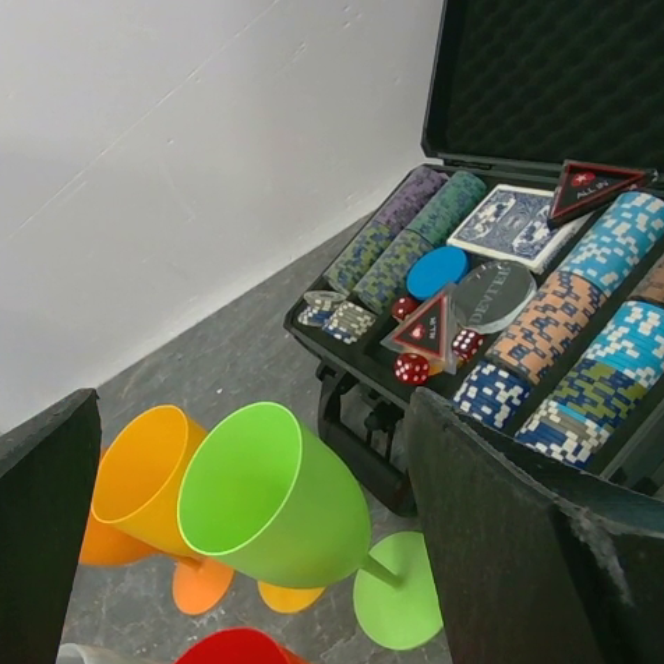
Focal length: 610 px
1. If the arm must approach the red cup near (233, 638) from the side without crossing over the stem near (377, 574) in the image, should it come from the left or right?
1) left 2) right
1
2. If the camera image were flipped horizontally, on which side of the red cup near (233, 638) would the stem near (377, 574) appear, left or right?
1) left 2) right
1
